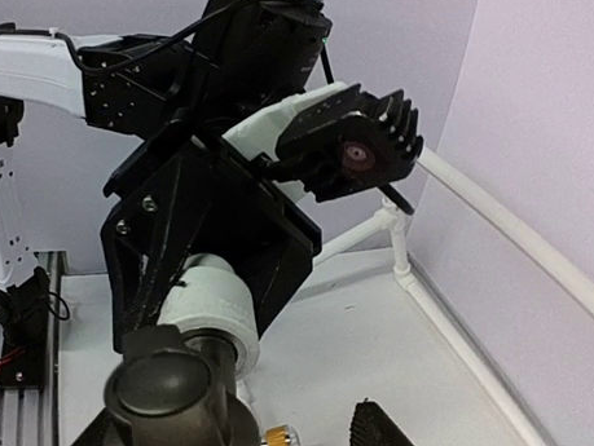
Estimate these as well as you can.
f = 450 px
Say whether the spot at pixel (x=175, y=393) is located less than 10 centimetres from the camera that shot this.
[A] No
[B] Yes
[B] Yes
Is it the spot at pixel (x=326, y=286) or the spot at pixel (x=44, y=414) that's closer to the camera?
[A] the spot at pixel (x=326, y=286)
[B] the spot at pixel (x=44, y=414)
[B] the spot at pixel (x=44, y=414)
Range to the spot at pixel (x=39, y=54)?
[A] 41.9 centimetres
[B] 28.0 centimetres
[B] 28.0 centimetres
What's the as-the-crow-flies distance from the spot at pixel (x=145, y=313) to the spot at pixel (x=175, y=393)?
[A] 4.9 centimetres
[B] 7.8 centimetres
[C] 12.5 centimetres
[B] 7.8 centimetres
